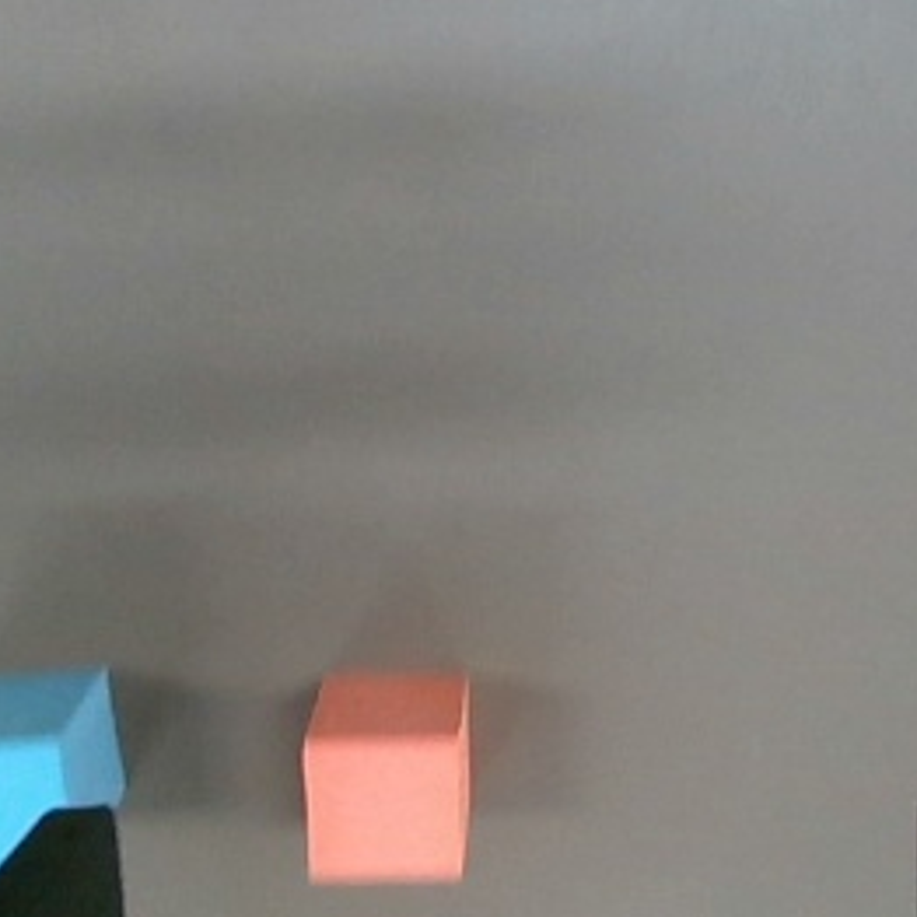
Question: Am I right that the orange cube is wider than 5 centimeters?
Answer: Yes

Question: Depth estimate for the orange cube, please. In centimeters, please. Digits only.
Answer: 53.2

